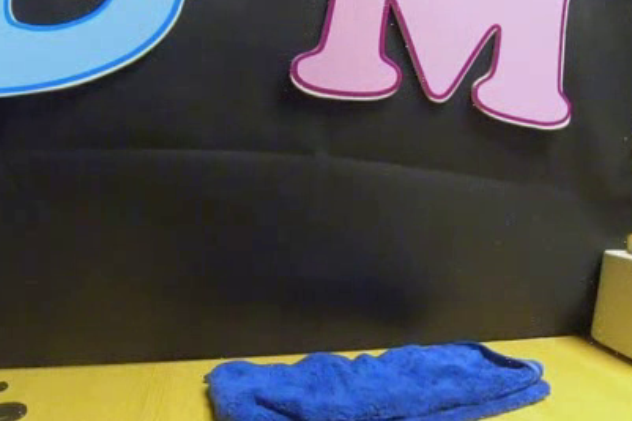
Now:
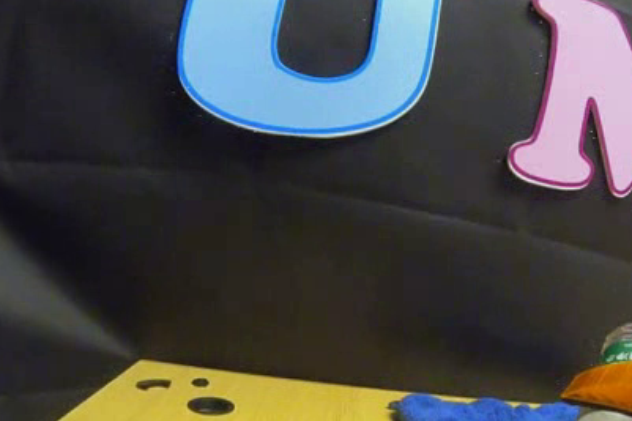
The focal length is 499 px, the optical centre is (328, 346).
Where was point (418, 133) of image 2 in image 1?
[181, 65]
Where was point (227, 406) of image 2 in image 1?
[21, 410]
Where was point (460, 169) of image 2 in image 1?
[236, 95]
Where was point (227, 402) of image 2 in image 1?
[22, 406]
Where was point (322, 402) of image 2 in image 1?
[126, 389]
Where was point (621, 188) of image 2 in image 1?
[440, 92]
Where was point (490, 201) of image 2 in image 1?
[277, 125]
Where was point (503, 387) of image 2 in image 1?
[342, 335]
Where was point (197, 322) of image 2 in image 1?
out of view
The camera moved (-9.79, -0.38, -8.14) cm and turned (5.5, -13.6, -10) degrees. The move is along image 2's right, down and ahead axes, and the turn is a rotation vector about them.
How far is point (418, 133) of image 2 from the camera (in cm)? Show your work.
In image 1: (181, 65)
Lens distortion: too large to triangulate
Estimated depth ~ 52.3 cm
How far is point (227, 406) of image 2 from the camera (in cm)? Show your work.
In image 1: (21, 410)
Lens distortion: too large to triangulate
Estimated depth ~ 58.9 cm
